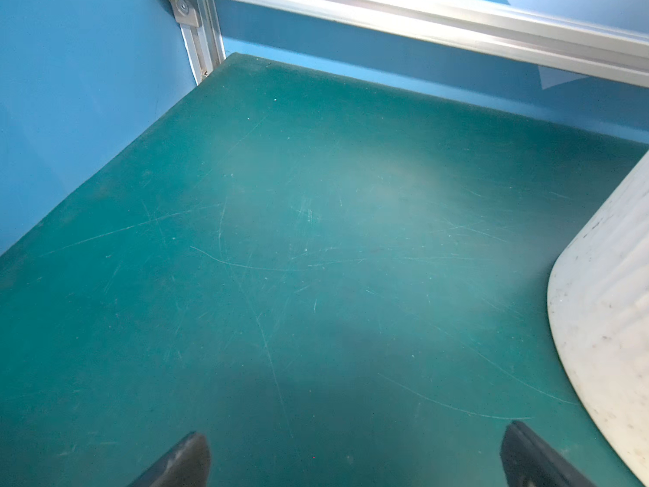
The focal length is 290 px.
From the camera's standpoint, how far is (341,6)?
0.956ft

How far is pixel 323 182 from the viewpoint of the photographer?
249 mm

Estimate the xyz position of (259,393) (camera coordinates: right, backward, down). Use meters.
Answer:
(-0.033, -0.146, 0.072)

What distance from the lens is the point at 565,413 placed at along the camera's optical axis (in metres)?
0.14

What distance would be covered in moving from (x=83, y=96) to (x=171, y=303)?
20.4cm

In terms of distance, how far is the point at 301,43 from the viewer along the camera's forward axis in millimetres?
355

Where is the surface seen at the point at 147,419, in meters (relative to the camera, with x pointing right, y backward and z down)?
(-0.083, -0.139, 0.078)

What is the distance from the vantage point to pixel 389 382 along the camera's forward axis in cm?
15.0

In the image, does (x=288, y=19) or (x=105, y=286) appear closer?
(x=105, y=286)

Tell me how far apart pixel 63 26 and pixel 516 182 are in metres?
0.39

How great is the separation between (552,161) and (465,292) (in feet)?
0.67

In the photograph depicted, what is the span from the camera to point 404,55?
0.33 meters

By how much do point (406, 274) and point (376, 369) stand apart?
2.60 inches

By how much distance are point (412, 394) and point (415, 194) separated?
15.3 centimetres

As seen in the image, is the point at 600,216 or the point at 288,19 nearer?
the point at 600,216

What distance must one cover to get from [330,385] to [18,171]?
263 mm

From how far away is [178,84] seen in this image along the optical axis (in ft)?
1.20

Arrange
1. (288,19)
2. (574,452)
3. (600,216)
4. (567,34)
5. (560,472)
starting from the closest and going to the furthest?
(560,472)
(574,452)
(600,216)
(567,34)
(288,19)

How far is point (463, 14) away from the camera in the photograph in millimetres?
272

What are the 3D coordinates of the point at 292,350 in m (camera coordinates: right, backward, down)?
(-0.017, -0.160, 0.056)

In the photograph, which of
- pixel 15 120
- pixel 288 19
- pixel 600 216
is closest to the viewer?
pixel 600 216

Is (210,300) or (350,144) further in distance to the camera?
(350,144)

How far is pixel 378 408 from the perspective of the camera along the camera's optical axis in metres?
0.14
